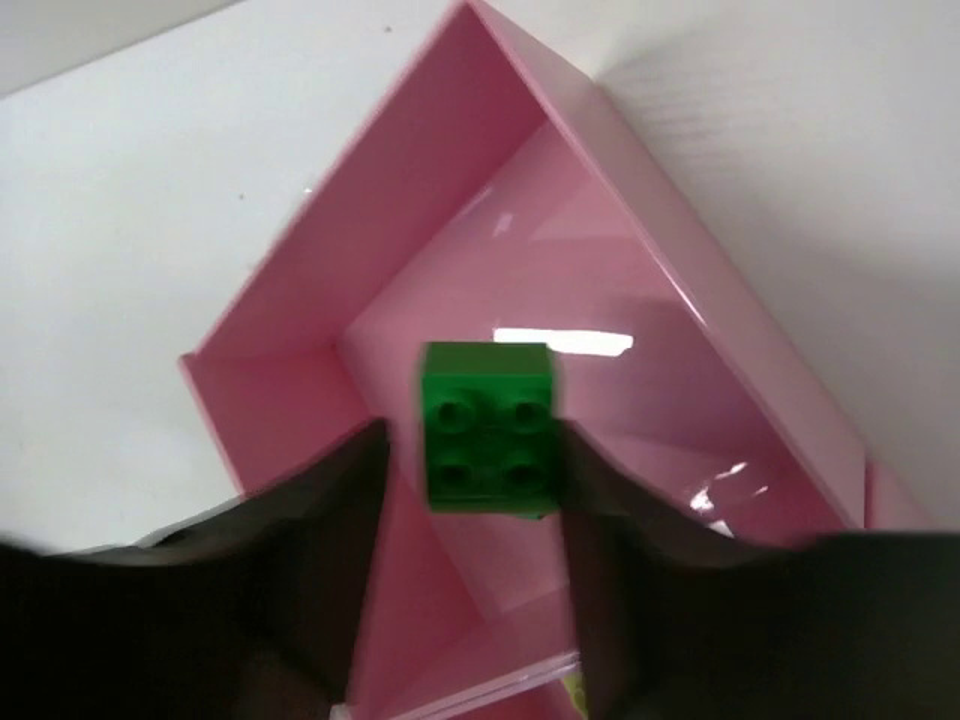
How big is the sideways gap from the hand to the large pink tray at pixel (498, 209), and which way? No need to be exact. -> 7 millimetres right
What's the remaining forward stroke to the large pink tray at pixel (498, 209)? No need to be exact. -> Around 101 millimetres
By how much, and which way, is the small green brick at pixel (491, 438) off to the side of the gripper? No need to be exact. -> 5 millimetres right
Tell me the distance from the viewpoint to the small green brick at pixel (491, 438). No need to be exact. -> Around 128 millimetres
